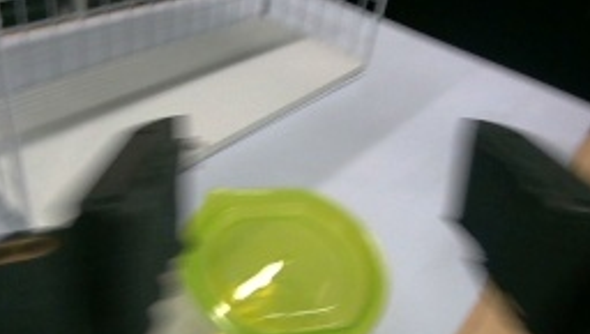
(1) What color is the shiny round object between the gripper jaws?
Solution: It is lime green.
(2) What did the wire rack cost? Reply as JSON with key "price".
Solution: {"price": "can't tell from the photo"}
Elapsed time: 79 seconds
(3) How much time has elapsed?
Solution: 79 seconds
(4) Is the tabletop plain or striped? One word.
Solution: Plain
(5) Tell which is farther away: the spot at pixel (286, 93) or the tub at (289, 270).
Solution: the spot at pixel (286, 93)
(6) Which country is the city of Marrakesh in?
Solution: Marrakesh is in Morocco.
